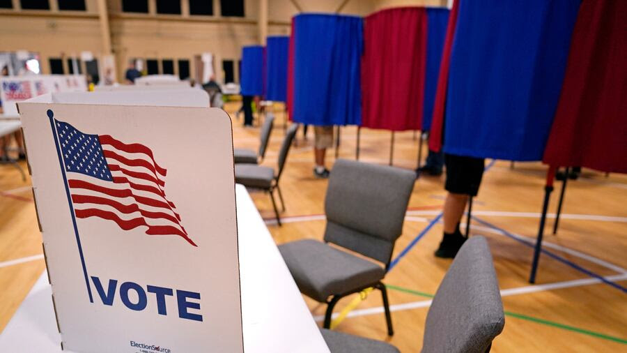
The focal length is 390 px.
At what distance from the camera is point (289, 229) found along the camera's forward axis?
3340 millimetres

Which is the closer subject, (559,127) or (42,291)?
(42,291)

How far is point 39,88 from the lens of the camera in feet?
16.8

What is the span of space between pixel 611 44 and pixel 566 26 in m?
0.23

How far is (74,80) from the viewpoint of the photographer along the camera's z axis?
563cm

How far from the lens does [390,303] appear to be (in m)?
2.28

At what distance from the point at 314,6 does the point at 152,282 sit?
53.8 ft

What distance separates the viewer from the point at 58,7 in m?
13.4

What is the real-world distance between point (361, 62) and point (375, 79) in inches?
10.6

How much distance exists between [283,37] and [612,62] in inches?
213

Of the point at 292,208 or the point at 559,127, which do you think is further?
the point at 292,208

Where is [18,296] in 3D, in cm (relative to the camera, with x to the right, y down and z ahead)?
(-174, 70, 229)

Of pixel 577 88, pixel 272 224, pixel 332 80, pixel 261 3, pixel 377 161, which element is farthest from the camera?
pixel 261 3

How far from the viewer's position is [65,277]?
29.1 inches

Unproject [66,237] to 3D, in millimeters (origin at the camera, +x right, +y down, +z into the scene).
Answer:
(-454, 112, 712)

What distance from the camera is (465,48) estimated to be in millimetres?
2205

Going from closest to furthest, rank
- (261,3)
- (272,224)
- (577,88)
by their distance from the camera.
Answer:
(577,88) → (272,224) → (261,3)

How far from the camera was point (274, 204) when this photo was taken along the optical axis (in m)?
3.37

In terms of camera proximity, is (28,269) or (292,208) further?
(292,208)

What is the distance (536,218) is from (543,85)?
6.62 ft

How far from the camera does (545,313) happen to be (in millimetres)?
2211

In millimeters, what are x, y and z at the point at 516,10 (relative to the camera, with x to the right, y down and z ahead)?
(1060, -864, 2023)

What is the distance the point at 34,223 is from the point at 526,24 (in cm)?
391
